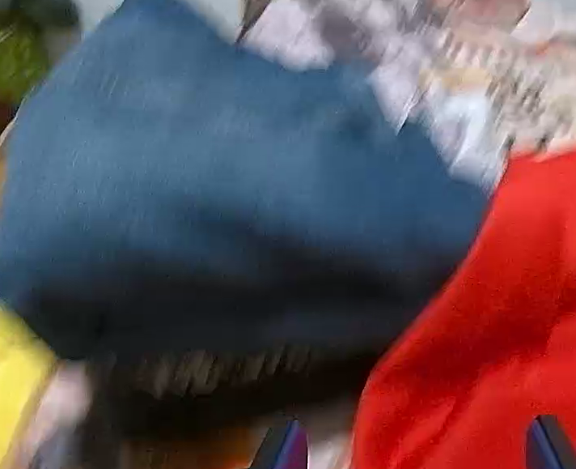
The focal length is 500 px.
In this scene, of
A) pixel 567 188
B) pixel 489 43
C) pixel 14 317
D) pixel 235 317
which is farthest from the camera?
pixel 489 43

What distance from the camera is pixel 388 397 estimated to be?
216 mm

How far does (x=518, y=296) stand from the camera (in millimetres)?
210

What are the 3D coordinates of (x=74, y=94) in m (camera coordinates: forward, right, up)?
(0.206, -0.100, 0.064)

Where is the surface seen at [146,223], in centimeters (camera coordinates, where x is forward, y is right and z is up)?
(16.6, -4.9, 0.5)

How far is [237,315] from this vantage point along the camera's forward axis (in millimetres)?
196

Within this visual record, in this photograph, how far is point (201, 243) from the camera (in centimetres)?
17.3

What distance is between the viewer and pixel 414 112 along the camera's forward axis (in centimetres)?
45.1

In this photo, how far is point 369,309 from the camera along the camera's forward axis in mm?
209

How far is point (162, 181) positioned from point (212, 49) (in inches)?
6.66

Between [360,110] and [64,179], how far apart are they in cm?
18.6

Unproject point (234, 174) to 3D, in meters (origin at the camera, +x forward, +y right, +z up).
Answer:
(0.186, -0.021, 0.022)

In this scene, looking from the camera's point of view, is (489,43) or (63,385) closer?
(63,385)

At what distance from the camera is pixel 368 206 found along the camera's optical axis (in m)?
0.198

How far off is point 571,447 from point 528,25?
2.167ft

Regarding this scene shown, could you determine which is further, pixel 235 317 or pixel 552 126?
pixel 552 126

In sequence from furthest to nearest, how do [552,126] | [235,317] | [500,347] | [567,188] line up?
[552,126] > [567,188] > [500,347] > [235,317]

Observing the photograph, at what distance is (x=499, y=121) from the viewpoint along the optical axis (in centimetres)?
39.9

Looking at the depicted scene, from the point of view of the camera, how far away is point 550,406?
205 millimetres

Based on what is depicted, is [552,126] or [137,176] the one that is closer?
[137,176]

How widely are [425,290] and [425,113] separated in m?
0.283

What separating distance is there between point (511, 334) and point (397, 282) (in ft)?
0.233

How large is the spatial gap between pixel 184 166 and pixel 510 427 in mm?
172
